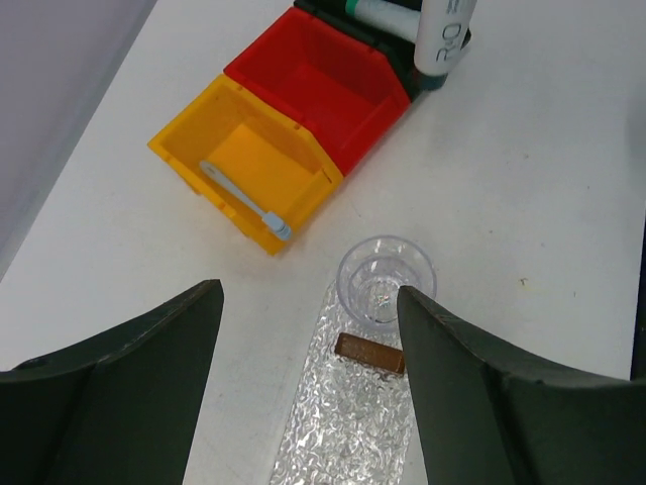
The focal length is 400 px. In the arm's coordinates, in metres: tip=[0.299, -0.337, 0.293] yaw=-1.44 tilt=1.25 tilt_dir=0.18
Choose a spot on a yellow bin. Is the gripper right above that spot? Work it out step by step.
Yellow bin: at (275, 161)
Where the gripper would land: (347, 350)
Error right in the image ≈ -0.093 m
Error up in the image ≈ 0.235 m
Image right, in the arm's axes = (cos(yaw), sin(yaw)) = (cos(-1.44), sin(-1.44)) = (0.130, -0.991)
Image up, in the arm's axes = (-sin(yaw), cos(yaw)) = (0.991, 0.130)
Move = error right · image right + error up · image up = -0.093 · (0.130, -0.991) + 0.235 · (0.991, 0.130) = (0.221, 0.123) m
Target = tip + move = (0.299, -0.337) + (0.221, 0.123) = (0.520, -0.214) m
Distance to move = √(0.221² + 0.123²) = 0.253 m
Lined up (within 0.02 m)? 0.253 ≥ 0.02, so no
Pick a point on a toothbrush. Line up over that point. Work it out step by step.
Toothbrush: at (273, 221)
Where the gripper would land: (347, 350)
Error right in the image ≈ -0.073 m
Error up in the image ≈ 0.125 m
Image right, in the arm's axes = (cos(yaw), sin(yaw)) = (cos(-1.44), sin(-1.44)) = (0.130, -0.991)
Image up, in the arm's axes = (-sin(yaw), cos(yaw)) = (0.991, 0.130)
Move = error right · image right + error up · image up = -0.073 · (0.130, -0.991) + 0.125 · (0.991, 0.130) = (0.114, 0.089) m
Target = tip + move = (0.299, -0.337) + (0.114, 0.089) = (0.413, -0.248) m
Distance to move = √(0.114² + 0.089²) = 0.145 m
Lined up to begin with (within 0.02 m)? 0.145 ≥ 0.02, so no
